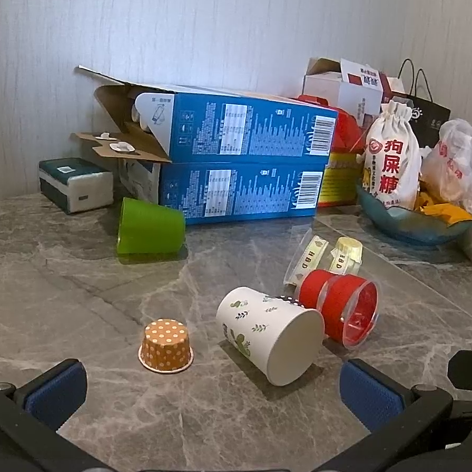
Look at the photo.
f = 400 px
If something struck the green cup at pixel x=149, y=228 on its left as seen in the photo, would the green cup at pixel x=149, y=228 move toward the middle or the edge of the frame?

the middle

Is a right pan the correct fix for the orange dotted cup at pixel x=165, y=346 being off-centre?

no

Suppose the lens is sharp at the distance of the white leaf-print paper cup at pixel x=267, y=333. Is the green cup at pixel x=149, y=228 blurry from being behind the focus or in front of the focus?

behind the focus

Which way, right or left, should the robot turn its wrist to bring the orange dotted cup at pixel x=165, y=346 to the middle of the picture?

left

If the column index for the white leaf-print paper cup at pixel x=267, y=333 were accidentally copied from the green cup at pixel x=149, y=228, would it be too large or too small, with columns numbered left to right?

too small

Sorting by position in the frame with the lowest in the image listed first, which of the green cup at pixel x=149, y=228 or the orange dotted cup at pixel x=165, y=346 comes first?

the orange dotted cup

